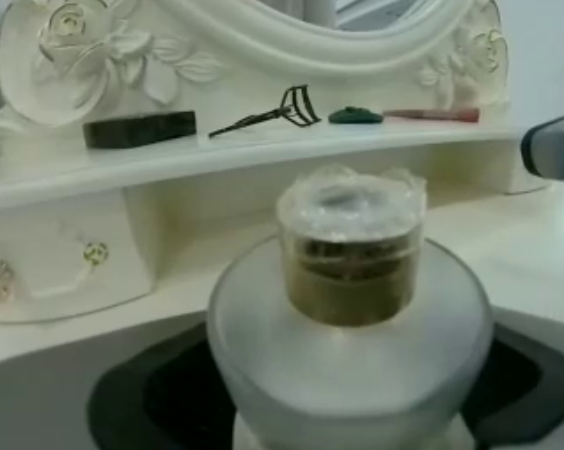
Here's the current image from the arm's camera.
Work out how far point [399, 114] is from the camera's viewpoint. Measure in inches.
10.5
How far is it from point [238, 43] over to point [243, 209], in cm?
15.3
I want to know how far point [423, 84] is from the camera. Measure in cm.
27.3
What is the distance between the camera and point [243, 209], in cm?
26.4
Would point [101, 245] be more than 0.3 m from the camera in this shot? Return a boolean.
False
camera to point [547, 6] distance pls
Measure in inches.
11.1
